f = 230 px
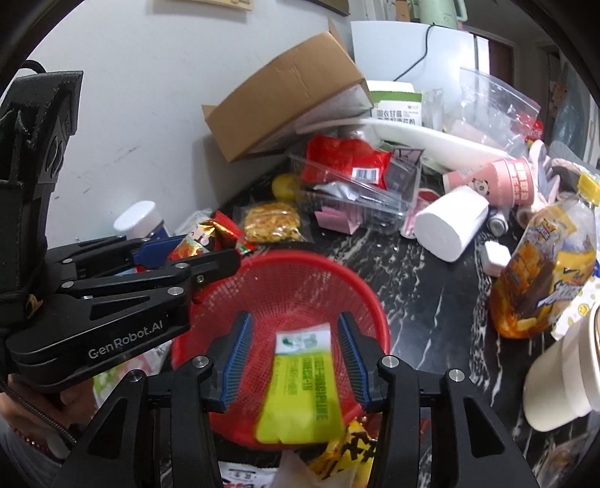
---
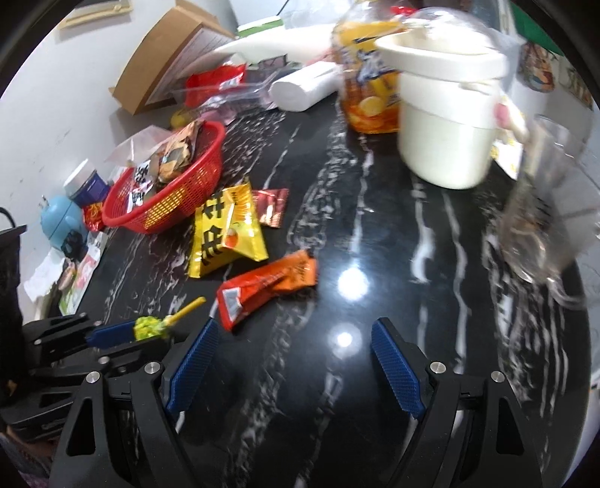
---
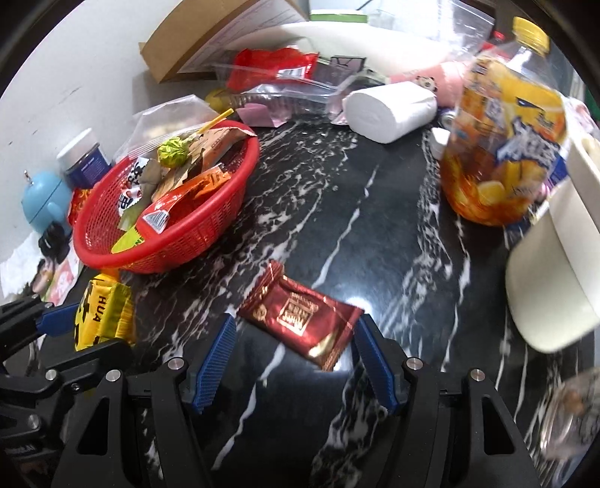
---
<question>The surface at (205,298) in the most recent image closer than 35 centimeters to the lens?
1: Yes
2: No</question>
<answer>1</answer>
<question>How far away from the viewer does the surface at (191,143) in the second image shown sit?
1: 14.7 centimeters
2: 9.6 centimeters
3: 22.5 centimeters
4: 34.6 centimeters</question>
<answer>3</answer>
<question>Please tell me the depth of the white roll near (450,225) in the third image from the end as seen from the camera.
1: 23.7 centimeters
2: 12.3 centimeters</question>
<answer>1</answer>
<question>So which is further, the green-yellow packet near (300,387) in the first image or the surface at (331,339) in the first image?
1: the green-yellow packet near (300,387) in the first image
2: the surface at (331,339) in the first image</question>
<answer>2</answer>
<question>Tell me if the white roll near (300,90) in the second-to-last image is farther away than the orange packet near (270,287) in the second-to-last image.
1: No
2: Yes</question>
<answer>2</answer>
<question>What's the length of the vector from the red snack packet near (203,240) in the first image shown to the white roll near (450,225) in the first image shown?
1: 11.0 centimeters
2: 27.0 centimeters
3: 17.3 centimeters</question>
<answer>2</answer>
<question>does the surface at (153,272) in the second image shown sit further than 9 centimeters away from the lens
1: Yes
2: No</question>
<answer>1</answer>
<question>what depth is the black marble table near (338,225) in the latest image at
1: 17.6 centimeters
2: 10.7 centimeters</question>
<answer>1</answer>
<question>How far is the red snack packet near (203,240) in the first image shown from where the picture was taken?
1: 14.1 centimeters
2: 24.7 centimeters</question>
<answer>1</answer>
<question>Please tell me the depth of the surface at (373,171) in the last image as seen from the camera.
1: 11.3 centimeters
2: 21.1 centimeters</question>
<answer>2</answer>
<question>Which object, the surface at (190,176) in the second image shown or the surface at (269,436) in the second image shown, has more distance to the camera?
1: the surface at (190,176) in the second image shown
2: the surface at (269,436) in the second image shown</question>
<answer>1</answer>
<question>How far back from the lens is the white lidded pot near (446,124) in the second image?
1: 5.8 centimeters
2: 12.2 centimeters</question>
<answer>2</answer>
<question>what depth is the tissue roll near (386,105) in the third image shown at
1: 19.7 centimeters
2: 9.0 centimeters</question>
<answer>1</answer>
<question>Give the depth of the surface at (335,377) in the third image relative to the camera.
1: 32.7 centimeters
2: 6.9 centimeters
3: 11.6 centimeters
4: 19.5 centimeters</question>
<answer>3</answer>
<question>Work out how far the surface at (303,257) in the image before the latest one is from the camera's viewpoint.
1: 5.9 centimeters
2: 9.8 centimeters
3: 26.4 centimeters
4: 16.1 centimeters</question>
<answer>4</answer>
